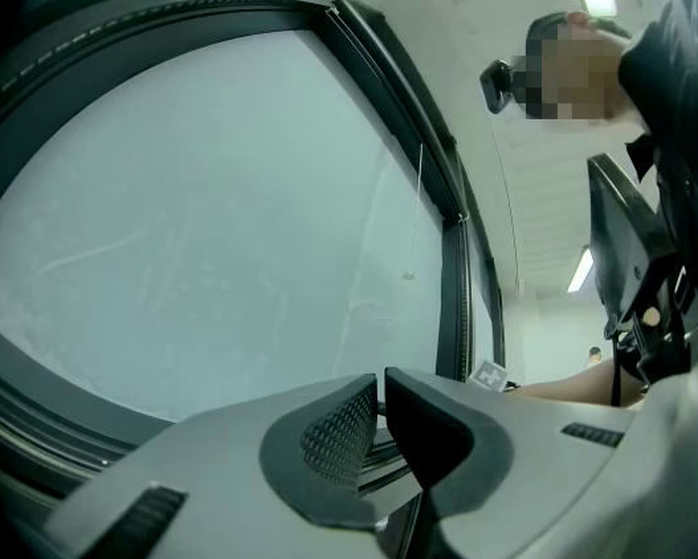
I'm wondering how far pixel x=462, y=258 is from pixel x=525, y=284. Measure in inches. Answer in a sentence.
Between pixel x=525, y=284 and pixel x=462, y=258, the distance is 131.4 inches.
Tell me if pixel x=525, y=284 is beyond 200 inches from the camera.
no
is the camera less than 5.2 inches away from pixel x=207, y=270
no
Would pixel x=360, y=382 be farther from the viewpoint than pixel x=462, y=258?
no
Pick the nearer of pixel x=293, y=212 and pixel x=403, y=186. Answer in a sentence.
Pixel x=293, y=212 and pixel x=403, y=186 differ in depth, and the closer of them is pixel x=293, y=212.
